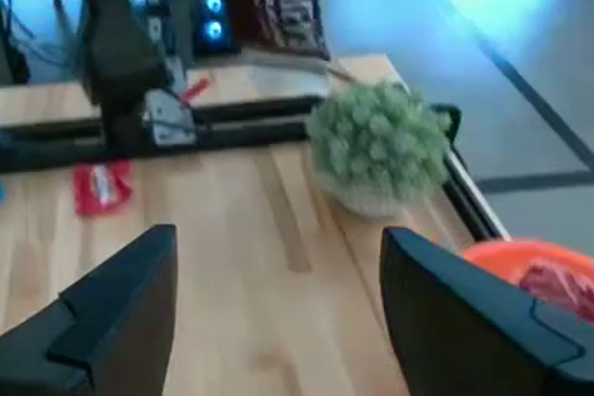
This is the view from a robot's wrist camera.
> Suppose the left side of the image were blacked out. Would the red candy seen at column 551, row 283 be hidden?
No
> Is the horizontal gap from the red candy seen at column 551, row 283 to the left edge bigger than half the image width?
Yes
